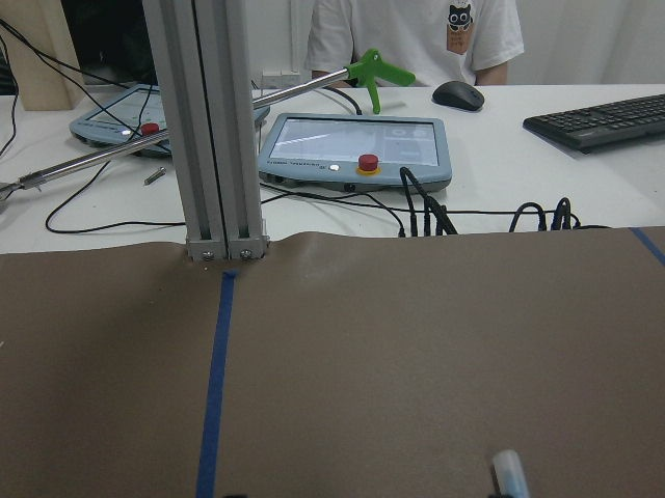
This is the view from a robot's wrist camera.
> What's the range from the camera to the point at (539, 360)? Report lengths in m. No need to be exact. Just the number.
0.35
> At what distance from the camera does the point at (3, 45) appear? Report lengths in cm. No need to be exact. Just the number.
88
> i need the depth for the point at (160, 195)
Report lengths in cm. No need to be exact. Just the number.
71
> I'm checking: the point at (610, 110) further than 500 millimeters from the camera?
yes
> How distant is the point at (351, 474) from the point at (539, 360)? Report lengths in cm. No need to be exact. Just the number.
17
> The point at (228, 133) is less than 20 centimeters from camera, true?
no
